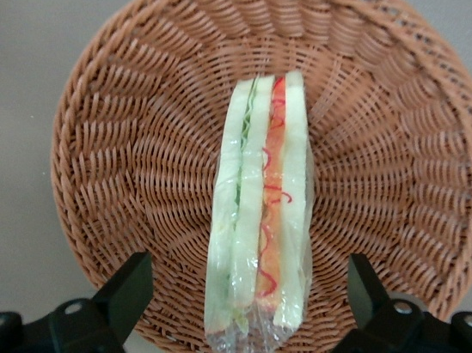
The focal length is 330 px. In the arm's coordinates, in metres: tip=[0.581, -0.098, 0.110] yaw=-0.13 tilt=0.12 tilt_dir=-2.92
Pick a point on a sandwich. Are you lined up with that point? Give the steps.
Sandwich: pixel (260, 216)
Spot straight below the gripper: (252, 257)
Offset right in the image ≈ 0.004 m
Offset up in the image ≈ 0.018 m
Image right, in the arm's axes = (cos(yaw), sin(yaw)) = (cos(-0.13), sin(-0.13)) = (0.992, -0.130)
Image up, in the arm's axes = (-sin(yaw), cos(yaw)) = (0.130, 0.992)
Move = offset right × image right + offset up × image up = 0.004 × (0.992, -0.130) + 0.018 × (0.130, 0.992) = (0.006, 0.017) m
Target = tip + move = (0.581, -0.098) + (0.006, 0.017) = (0.587, -0.081) m
Length of the move = √(0.006² + 0.017²) = 0.018 m
Lined up (within 0.02 m)? 0.018 < 0.02, so yes
